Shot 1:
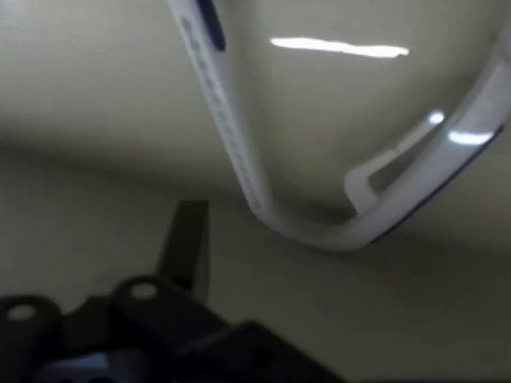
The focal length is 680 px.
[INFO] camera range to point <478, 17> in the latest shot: 5in.
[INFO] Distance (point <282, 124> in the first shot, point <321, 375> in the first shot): 5in.
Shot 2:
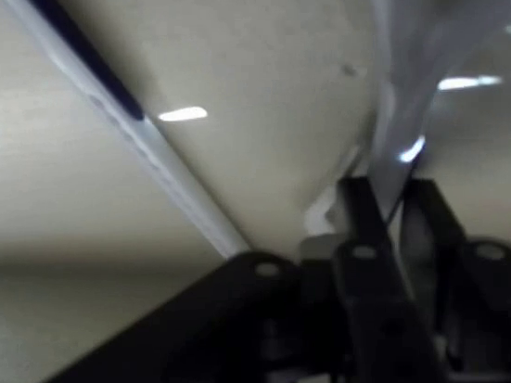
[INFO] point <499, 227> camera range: 7in.
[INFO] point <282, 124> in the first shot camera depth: 8in.
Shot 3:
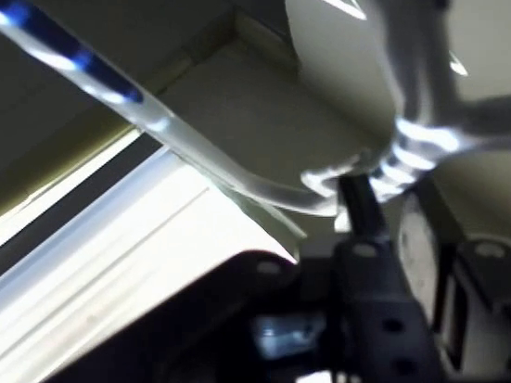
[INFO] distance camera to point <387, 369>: 4in.
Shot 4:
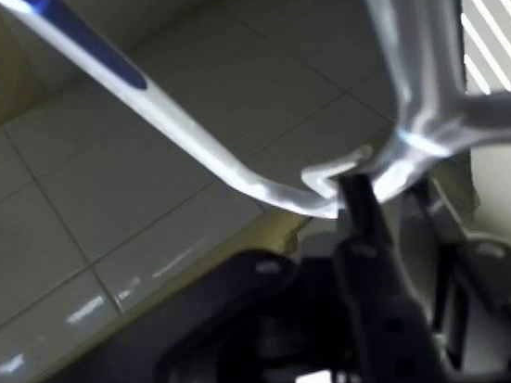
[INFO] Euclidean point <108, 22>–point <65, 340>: 12in.
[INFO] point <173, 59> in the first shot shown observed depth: 8in.
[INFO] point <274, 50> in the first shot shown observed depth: 7in.
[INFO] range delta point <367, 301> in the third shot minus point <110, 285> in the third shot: -12in.
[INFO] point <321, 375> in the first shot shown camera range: 4in.
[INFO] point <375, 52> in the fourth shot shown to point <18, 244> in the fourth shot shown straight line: 12in.
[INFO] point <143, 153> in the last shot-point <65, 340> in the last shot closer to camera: Point <65, 340> in the last shot.
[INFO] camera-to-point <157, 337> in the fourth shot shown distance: 4in.
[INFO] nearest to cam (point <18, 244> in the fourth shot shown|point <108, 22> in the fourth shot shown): Point <18, 244> in the fourth shot shown.
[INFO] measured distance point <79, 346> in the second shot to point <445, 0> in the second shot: 8in.
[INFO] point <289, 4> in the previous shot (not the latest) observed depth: 16in.
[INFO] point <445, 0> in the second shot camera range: 5in.
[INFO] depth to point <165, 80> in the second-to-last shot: 19in.
